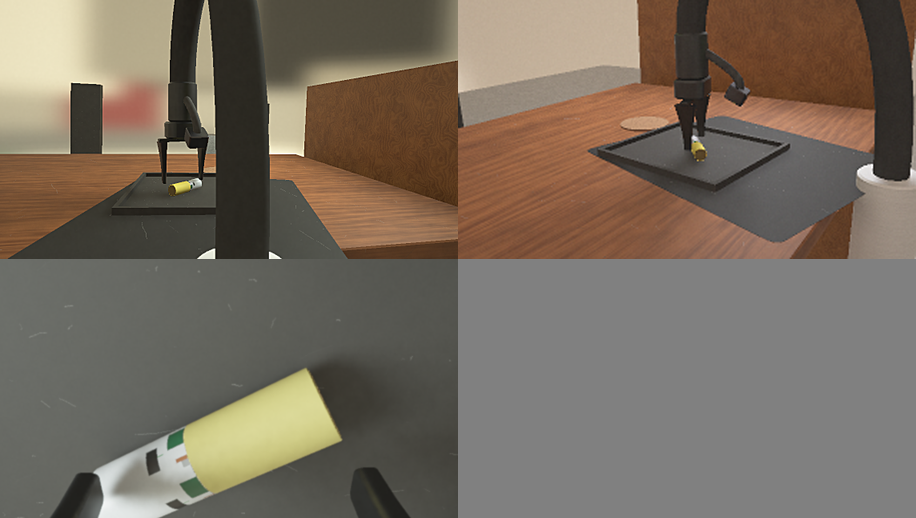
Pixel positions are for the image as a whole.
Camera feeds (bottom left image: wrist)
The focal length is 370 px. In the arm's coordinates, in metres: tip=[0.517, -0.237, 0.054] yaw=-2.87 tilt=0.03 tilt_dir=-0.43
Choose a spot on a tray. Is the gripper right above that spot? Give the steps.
Tray: at (195, 331)
Going straight down, the gripper lands at: (226, 482)
Gap right in the image ≈ -0.008 m
Gap up in the image ≈ 0.035 m
Image right, in the arm's axes = (cos(yaw), sin(yaw)) = (cos(-2.87), sin(-2.87)) = (-0.963, -0.268)
Image up, in the arm's axes = (-sin(yaw), cos(yaw)) = (0.268, -0.963)
Move = gap right × image right + gap up × image up = -0.008 × (-0.963, -0.268) + 0.035 × (0.268, -0.963) = (0.017, -0.032) m
New position = tip + move = (0.517, -0.237) + (0.017, -0.032) = (0.534, -0.269) m
Length of the move = √(0.017² + (-0.032)²) = 0.036 m
Lined up (within 0.02 m)? 0.036 ≥ 0.02, so no
